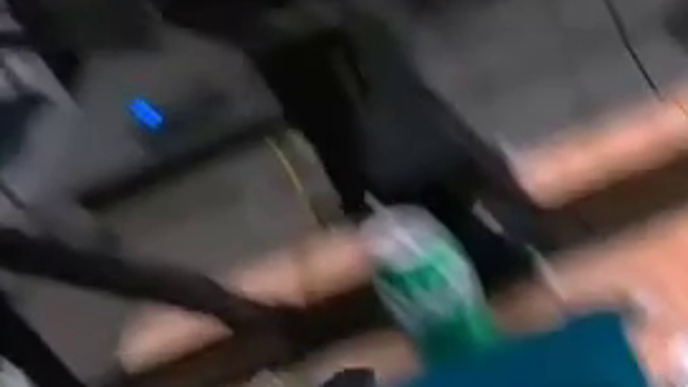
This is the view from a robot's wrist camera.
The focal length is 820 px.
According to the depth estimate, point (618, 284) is 61 centimetres from the camera.
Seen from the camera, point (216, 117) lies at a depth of 113 centimetres.
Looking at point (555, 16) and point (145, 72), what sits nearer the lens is point (145, 72).
